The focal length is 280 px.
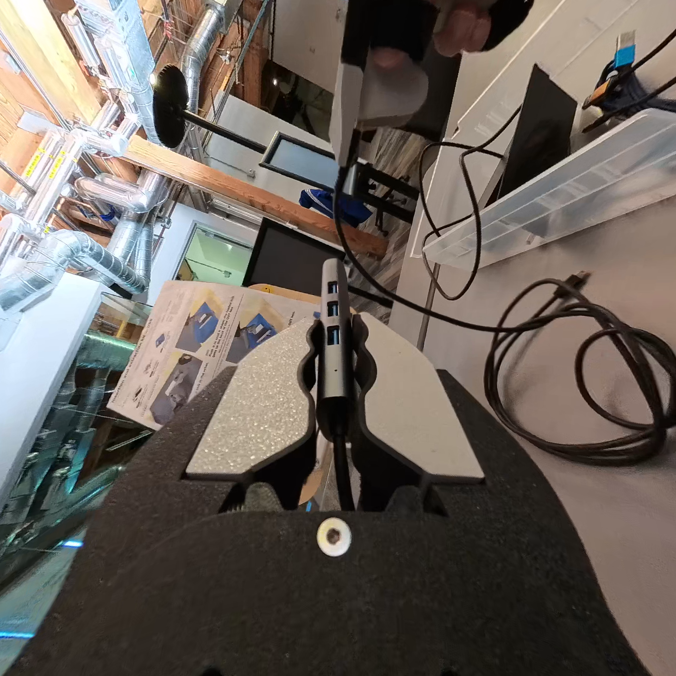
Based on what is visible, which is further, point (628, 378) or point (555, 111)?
point (555, 111)

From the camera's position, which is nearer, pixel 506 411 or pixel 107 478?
pixel 506 411

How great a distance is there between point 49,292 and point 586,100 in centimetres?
324.5

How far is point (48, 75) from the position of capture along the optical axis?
2023 mm

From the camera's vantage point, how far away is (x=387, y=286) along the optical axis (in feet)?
9.447

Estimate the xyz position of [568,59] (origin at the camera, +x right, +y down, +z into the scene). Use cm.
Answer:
(25.6, -30.8, 31.4)

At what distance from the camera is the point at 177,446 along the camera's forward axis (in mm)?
68

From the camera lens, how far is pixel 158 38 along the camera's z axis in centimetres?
299.9

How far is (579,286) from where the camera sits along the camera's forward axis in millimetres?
280

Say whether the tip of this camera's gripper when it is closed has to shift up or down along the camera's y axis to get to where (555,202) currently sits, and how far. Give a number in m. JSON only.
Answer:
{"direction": "up", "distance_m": 0.117}

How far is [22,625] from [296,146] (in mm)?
4944

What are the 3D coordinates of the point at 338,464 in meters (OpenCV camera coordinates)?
(0.000, 0.041, 0.093)

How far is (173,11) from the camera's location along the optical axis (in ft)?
11.702

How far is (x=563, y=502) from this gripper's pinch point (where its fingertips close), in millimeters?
254

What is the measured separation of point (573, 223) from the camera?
290 millimetres

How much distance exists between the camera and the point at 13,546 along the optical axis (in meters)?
2.818

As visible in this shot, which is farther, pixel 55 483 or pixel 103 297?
pixel 55 483

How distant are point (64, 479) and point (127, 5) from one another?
4.581 m

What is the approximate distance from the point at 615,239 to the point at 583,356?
115 millimetres

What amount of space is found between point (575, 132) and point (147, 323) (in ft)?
2.515

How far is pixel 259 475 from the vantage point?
0.064 metres

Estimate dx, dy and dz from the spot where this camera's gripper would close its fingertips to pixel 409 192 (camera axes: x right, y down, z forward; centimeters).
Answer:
(63.5, -128.3, 237.8)

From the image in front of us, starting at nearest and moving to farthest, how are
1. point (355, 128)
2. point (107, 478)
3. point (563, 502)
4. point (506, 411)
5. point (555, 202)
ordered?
point (355, 128) < point (563, 502) < point (555, 202) < point (506, 411) < point (107, 478)

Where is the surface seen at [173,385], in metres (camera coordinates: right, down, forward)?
(-0.292, 0.085, 0.503)

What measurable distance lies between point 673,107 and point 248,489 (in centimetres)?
41.7

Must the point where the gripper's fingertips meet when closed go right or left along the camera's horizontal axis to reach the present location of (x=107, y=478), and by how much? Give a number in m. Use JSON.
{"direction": "left", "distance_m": 3.796}

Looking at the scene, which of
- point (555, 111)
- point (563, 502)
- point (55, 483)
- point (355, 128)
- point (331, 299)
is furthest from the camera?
point (55, 483)
